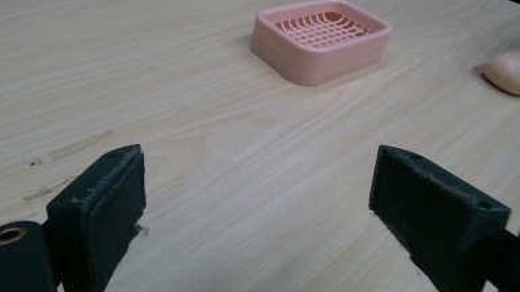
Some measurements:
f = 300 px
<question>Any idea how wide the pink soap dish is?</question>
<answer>About 130 millimeters</answer>
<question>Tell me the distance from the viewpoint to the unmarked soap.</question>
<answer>About 278 millimeters</answer>
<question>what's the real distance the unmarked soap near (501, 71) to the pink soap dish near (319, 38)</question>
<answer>About 174 millimeters</answer>
